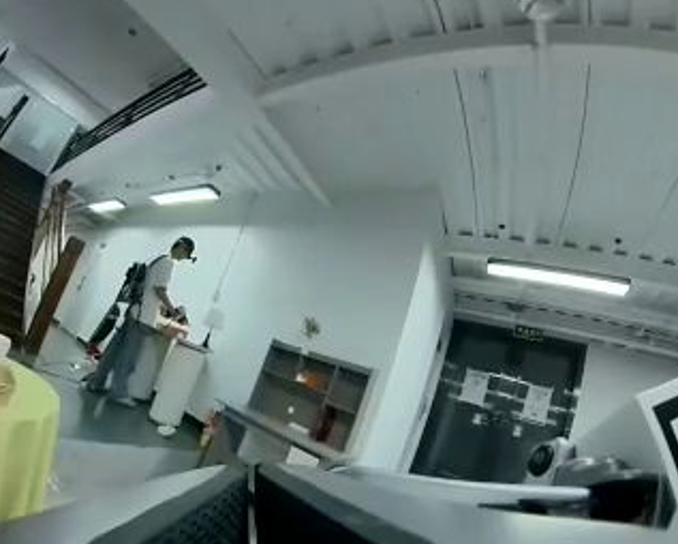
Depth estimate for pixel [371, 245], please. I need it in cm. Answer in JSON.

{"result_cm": 268}

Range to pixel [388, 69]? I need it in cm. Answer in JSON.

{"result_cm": 165}

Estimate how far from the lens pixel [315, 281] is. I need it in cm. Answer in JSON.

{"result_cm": 271}

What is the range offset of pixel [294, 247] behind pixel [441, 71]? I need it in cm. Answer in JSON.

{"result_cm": 122}

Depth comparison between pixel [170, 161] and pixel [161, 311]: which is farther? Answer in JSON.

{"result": "pixel [170, 161]"}

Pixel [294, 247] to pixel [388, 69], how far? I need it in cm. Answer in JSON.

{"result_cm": 171}

